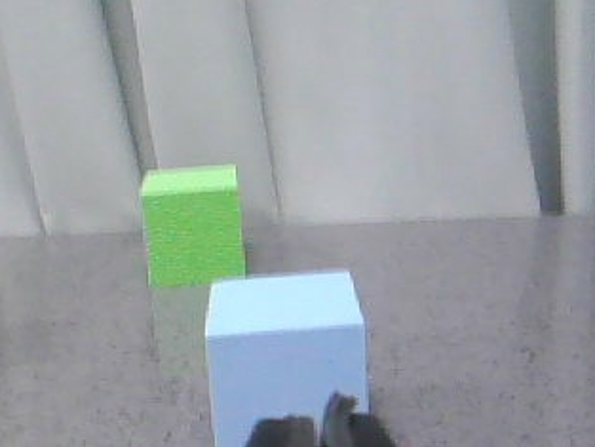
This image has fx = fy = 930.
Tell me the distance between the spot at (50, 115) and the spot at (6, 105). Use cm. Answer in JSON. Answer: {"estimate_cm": 3.9}
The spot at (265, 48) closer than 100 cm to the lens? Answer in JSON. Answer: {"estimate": true}
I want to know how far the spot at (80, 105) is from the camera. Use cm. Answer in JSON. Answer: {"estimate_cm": 69.6}
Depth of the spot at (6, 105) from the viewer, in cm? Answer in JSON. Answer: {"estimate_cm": 71.3}
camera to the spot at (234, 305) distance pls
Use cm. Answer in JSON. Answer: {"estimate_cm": 37.3}
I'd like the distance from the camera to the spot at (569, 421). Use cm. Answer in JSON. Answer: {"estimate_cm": 38.7}
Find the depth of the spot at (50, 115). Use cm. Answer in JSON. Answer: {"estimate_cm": 69.9}
